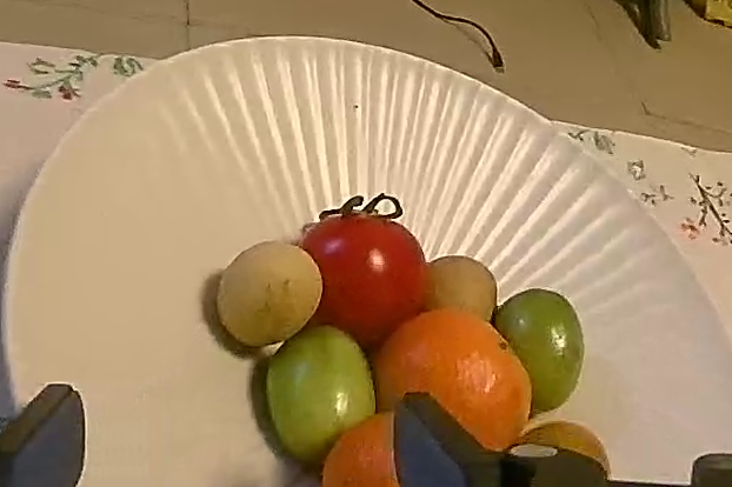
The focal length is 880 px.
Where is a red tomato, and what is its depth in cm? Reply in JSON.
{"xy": [366, 254], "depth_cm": 22.4}
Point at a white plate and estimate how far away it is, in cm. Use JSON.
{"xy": [221, 148], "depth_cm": 24.5}
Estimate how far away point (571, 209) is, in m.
0.270
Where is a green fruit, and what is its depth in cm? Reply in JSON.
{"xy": [536, 324], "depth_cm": 22.7}
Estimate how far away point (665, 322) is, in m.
0.247
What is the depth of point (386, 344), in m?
0.215
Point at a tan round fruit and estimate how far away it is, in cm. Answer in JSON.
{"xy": [267, 286], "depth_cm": 21.1}
